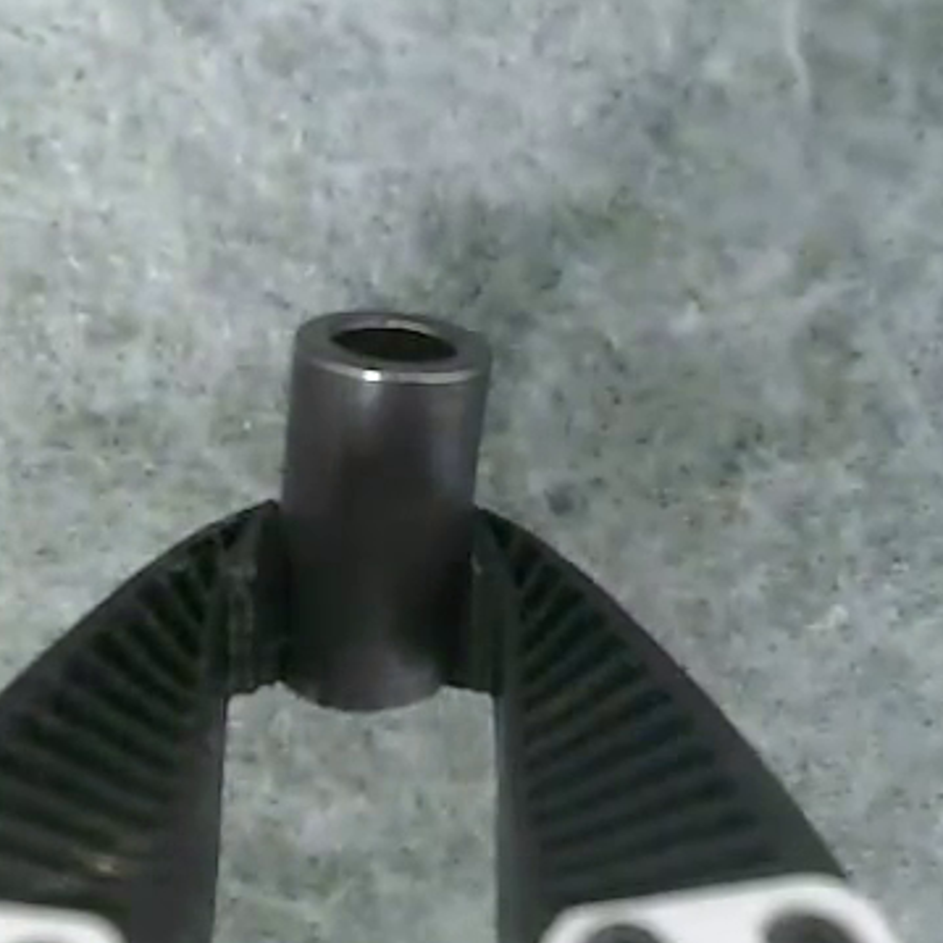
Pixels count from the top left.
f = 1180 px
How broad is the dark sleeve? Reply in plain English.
roughly 2.0 cm
